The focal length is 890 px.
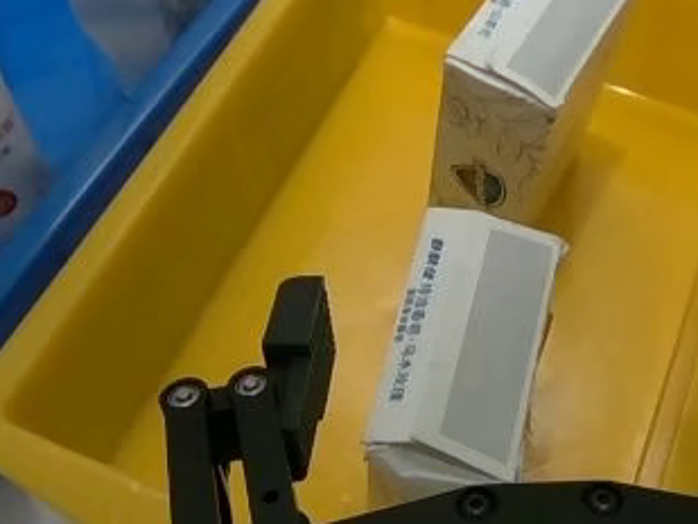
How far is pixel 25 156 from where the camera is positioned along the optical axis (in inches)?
11.69

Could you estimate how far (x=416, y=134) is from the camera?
13.88 inches

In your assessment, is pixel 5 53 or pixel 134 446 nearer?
pixel 134 446

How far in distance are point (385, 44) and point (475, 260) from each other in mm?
195

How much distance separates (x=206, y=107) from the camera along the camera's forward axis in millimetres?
283

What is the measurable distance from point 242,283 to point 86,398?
73 mm

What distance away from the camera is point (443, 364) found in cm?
19.3

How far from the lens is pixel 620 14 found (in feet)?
0.812

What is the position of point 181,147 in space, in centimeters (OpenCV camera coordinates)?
(-4.9, -3.5, 27.6)

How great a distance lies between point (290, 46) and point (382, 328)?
0.103 m

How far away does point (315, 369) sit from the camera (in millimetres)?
171

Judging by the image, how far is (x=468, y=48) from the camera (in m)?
0.236

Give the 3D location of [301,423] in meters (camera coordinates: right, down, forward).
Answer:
(-0.008, 0.028, 0.158)

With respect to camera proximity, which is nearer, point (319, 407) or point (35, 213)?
point (319, 407)

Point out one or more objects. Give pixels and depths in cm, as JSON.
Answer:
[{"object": "shallow yellow plastic tray", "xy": [328, 190], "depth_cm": 34.4}]

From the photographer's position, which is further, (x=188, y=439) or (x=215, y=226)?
(x=215, y=226)

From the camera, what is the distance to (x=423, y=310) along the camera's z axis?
7.92 inches

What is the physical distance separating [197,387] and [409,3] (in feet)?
0.811
